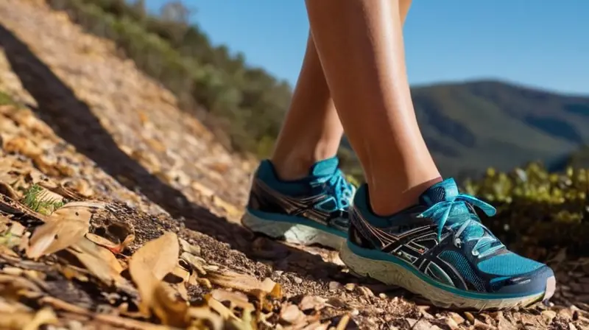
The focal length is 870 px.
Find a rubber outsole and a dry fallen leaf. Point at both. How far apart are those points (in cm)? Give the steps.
Rubber outsole: pixel (431, 290), depth ≈ 100.9 cm
Dry fallen leaf: pixel (153, 266), depth ≈ 85.0 cm
Difference across the image ≈ 29.9 cm
Depth difference = 100.9 - 85.0 = 15.9 cm
Straight-line distance = sqrt(difference across the image^2 + depth difference^2) = sqrt(29.9^2 + 15.9^2) = 33.9 cm
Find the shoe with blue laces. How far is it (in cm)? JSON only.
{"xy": [443, 253], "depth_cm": 100.9}
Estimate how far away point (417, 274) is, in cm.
102.3
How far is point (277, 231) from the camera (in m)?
1.258
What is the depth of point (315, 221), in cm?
124.1
